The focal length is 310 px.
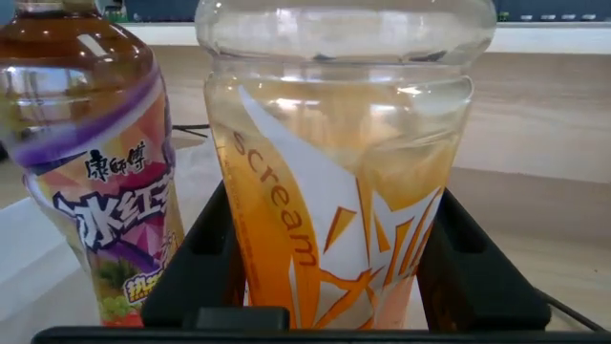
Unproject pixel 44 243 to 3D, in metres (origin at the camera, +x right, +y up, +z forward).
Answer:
(-0.169, -0.045, 0.202)

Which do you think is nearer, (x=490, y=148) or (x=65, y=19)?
(x=65, y=19)

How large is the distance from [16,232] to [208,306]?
194mm

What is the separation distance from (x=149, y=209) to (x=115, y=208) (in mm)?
15

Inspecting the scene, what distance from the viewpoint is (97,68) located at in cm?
11.3

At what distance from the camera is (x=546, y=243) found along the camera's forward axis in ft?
0.930

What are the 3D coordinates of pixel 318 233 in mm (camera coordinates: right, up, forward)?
(3, -13, 70)

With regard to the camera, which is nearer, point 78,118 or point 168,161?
point 78,118

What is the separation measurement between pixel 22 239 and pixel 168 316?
0.192 meters

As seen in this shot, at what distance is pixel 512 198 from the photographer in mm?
347

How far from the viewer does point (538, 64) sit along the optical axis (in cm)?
33.4

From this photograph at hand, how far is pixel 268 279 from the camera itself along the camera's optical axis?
0.082 m

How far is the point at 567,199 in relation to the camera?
1.123ft

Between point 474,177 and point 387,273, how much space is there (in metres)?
0.365

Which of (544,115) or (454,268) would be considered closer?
(454,268)

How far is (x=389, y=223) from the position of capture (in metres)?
0.071

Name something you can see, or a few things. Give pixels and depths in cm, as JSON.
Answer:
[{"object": "purple-capped bottle", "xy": [95, 191], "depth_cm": 12.2}, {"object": "orange-label bottle", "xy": [333, 220], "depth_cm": 6.8}]

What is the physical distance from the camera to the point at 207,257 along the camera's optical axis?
0.260 feet
